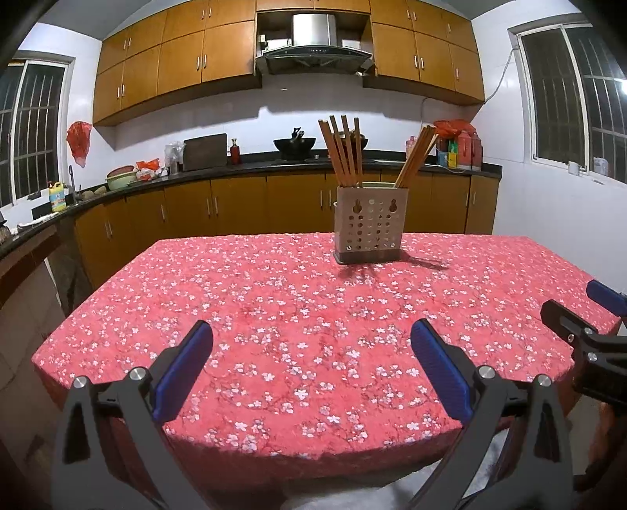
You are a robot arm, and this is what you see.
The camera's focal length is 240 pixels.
Depth check: is the red floral cloth near x=298, y=314 in front of point x=243, y=241 from the camera's point of view?
Yes.
Depth check: is the dark kitchen counter near x=251, y=167 in front of the beige perforated utensil holder near x=370, y=224 from the camera's point of view?
No.
Depth check: is the wok near x=295, y=143 in front of point x=363, y=332 from the camera's point of view?
No.
